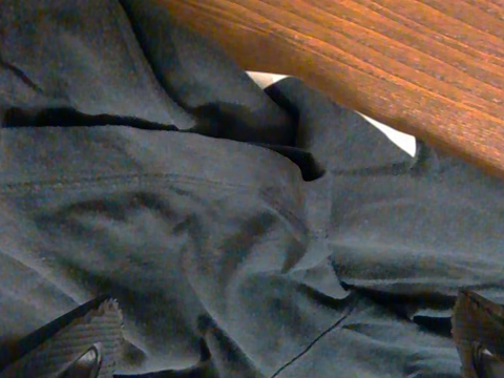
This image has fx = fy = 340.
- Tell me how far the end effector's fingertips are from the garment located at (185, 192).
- 8.7 cm.
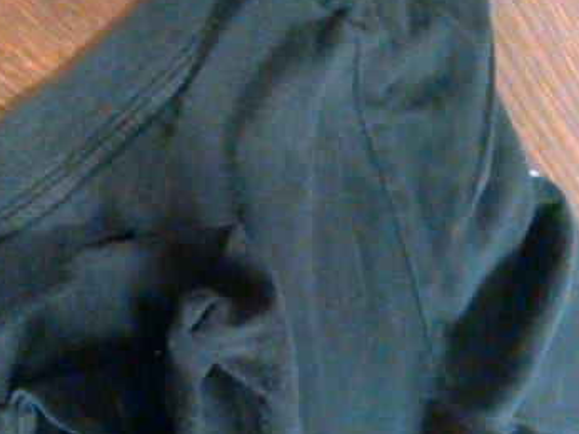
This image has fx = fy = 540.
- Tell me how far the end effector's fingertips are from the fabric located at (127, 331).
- 6.0 cm.
